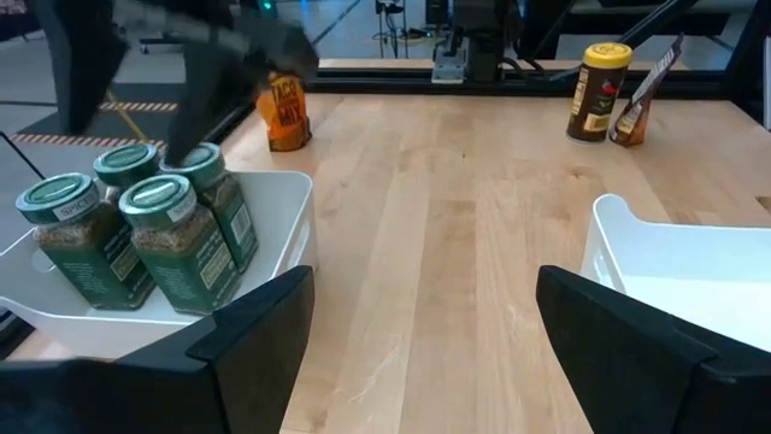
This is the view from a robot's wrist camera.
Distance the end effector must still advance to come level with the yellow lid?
That'd be 371 mm.

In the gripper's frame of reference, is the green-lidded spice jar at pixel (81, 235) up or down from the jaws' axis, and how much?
It's 45 mm down.

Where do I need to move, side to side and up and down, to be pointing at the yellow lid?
233 mm right and 82 mm up.

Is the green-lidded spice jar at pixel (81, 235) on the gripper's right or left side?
Hmm, left.

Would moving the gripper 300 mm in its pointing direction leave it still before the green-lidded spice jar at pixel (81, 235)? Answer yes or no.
No

